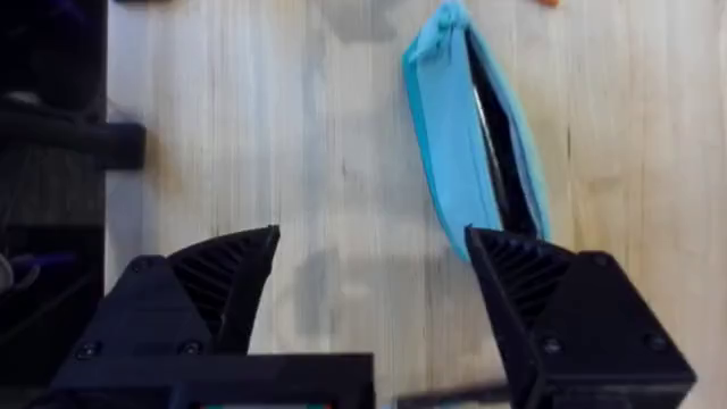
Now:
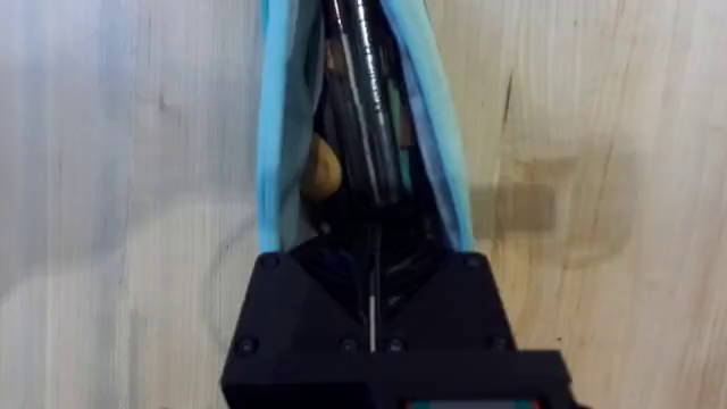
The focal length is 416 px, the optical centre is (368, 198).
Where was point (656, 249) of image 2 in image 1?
[688, 230]
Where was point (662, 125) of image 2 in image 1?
[675, 147]
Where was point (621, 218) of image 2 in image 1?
[660, 212]
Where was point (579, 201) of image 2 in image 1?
[629, 203]
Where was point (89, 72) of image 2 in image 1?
[297, 156]
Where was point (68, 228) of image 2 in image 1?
[286, 258]
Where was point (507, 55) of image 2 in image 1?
[563, 115]
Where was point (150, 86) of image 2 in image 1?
[336, 160]
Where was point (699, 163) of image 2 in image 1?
[705, 169]
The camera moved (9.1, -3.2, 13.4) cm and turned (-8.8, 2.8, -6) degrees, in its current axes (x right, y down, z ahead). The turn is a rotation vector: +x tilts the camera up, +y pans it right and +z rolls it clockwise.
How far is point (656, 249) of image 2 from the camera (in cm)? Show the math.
In image 1: (688, 230)
Lens distortion: small
Without the rotation = (688, 230) rotated by (8.8, -2.8, 6) degrees = (654, 197)
Parallax in y = 197 - 249 = -52 px
Pixels from centre = 197 - 198 = -1 px
Depth = (focal length * move down - pixels from centre * move ahead) / parallax = (416 * (-3.2) - (-1) * 13.4) / (-52) = (-1331.2 - (-13.4)) / (-52) = -1317.8 / (-52) = 25.3 cm
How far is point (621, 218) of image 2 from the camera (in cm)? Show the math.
In image 1: (660, 212)
Lens distortion: small
Without the rotation = (660, 212) rotated by (8.8, -2.8, 6) degrees = (631, 177)
Parallax in y = 177 - 218 = -41 px
Pixels from centre = 177 - 198 = -21 px
Depth = (focal length * move down - pixels from centre * move ahead) / parallax = (416 * (-3.2) - (-21) * 13.4) / (-41) = (-1331.2 - (-281.4)) / (-41) = -1049.8 / (-41) = 25.6 cm
